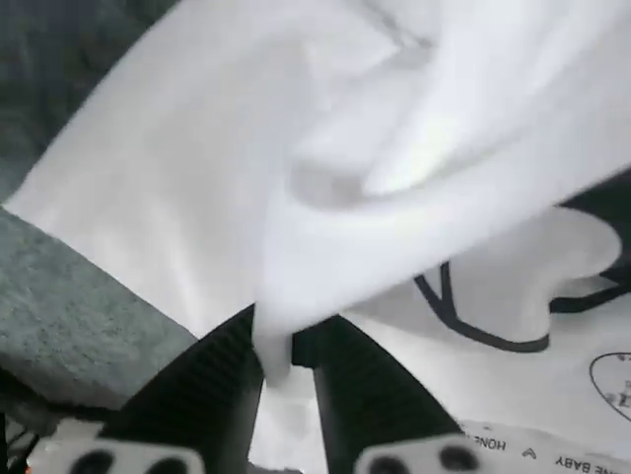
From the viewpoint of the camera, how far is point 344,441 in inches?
3.28

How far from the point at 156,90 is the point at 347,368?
83 millimetres

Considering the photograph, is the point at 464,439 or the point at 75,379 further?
the point at 75,379

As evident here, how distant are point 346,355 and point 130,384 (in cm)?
14.2

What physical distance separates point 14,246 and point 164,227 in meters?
0.064

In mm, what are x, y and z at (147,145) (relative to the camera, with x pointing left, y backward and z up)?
(50, -125, 26)

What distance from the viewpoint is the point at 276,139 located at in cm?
11.3

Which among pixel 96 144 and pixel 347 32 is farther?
pixel 96 144

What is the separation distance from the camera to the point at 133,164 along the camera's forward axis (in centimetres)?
12.9

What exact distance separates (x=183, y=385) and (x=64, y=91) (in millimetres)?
82

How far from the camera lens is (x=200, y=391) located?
0.092 m

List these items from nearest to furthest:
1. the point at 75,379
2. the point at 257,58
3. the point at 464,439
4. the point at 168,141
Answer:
the point at 464,439 → the point at 257,58 → the point at 168,141 → the point at 75,379

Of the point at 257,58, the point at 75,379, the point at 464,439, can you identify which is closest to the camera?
the point at 464,439

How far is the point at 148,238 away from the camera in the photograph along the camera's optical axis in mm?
143

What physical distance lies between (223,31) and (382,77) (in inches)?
1.47

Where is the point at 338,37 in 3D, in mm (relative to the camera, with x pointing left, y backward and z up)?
(-3, -95, 43)

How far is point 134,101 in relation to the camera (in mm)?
116

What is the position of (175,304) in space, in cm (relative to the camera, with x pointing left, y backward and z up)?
(5.5, -16.4, -2.5)

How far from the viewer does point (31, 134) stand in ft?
0.413

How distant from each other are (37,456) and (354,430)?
24.5 cm

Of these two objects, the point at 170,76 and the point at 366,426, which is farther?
the point at 170,76

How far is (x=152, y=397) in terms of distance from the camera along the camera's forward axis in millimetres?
88

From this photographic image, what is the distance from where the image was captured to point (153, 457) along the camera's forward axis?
0.240ft
